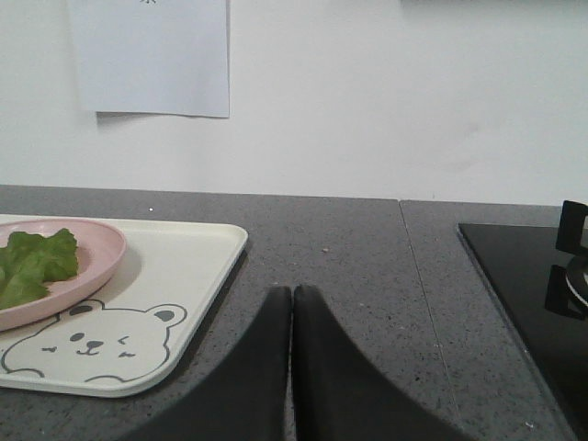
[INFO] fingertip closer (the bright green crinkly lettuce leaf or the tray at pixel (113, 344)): the tray
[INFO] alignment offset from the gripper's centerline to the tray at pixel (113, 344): 0.126 m to the left / 0.137 m down
